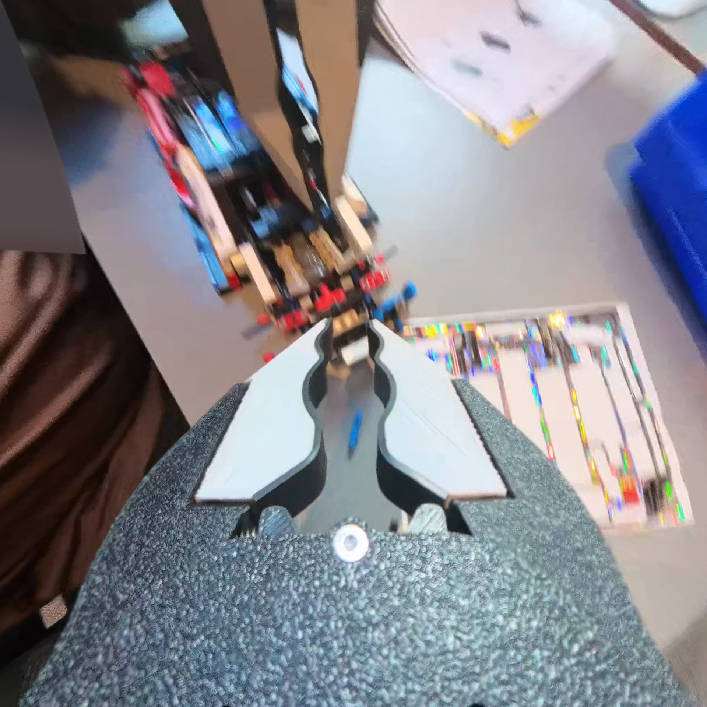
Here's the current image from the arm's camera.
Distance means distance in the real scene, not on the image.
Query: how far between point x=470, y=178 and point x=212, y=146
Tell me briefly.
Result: About 0.210 m.
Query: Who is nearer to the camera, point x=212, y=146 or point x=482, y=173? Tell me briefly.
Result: Point x=212, y=146 is in front.
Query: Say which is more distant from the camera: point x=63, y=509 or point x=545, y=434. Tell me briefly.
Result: The more distant is point x=63, y=509.
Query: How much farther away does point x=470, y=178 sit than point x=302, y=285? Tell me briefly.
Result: Point x=470, y=178 is farther by 0.067 m.
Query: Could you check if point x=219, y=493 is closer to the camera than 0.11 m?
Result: Yes
